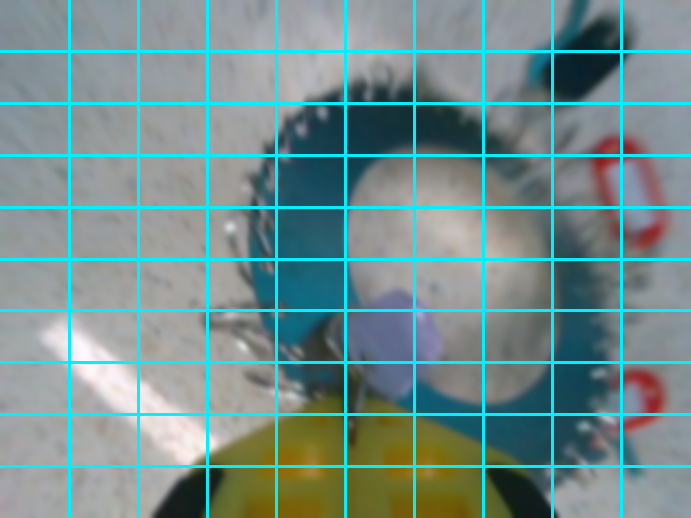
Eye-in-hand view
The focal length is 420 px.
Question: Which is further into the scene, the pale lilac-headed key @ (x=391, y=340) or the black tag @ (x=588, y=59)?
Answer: The black tag.

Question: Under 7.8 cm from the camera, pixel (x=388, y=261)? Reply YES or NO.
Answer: NO.

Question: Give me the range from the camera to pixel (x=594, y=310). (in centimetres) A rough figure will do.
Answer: Around 18 cm.

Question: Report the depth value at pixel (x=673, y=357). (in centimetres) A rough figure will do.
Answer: Around 18 cm.

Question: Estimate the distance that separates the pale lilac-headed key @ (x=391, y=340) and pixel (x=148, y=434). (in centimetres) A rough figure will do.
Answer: Around 11 cm.

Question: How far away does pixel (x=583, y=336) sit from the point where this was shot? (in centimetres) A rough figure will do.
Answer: Around 18 cm.

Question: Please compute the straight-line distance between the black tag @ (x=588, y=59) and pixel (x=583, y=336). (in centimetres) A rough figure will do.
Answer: Around 12 cm.

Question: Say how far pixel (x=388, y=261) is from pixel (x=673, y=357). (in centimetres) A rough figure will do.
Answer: Around 13 cm.

